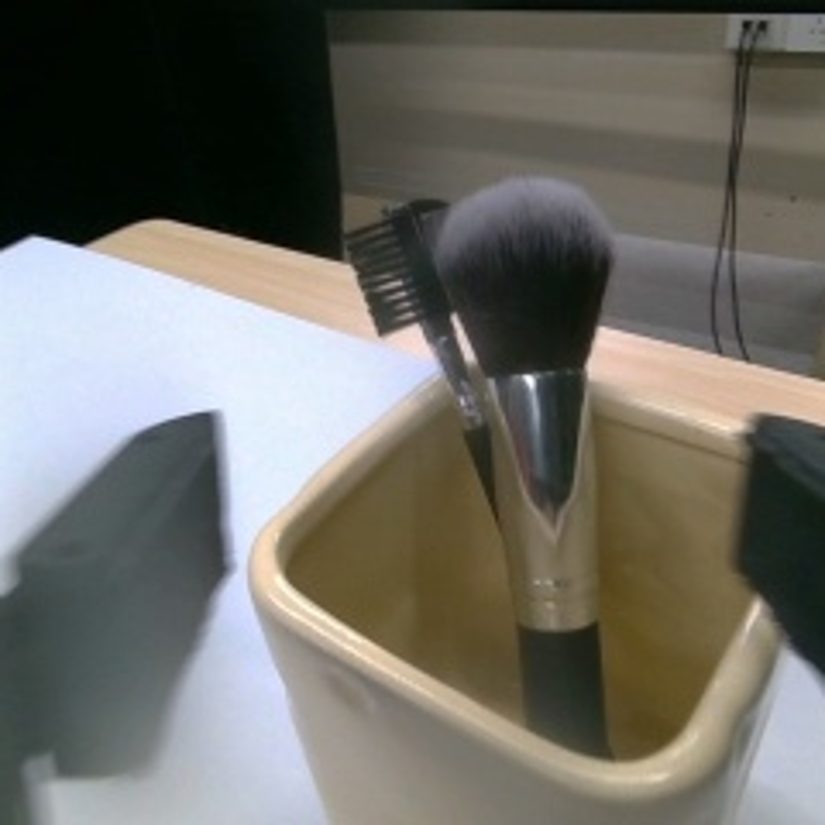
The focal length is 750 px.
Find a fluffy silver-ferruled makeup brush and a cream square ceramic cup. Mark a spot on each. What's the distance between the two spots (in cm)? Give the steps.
Fluffy silver-ferruled makeup brush: at (524, 245), depth ≈ 13.8 cm
Cream square ceramic cup: at (376, 582), depth ≈ 16.1 cm
Difference in the image plane ≈ 7.3 cm
Depth difference = 16.1 - 13.8 = 2.3 cm
Straight-line distance = √(difference in the image plane² + depth difference²) = √(7.3² + 2.3²) = 7.7 cm
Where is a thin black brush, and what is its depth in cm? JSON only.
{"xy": [386, 249], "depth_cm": 15.8}
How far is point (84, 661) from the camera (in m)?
0.063
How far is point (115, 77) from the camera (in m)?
1.202
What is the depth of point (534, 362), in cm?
14.4
